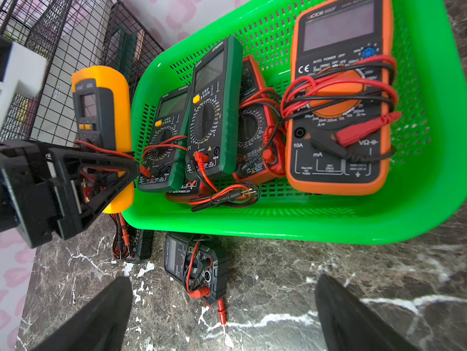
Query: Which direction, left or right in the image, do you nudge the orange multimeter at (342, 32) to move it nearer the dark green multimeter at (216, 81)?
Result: left
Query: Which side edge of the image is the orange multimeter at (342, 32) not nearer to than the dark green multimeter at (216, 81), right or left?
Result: left
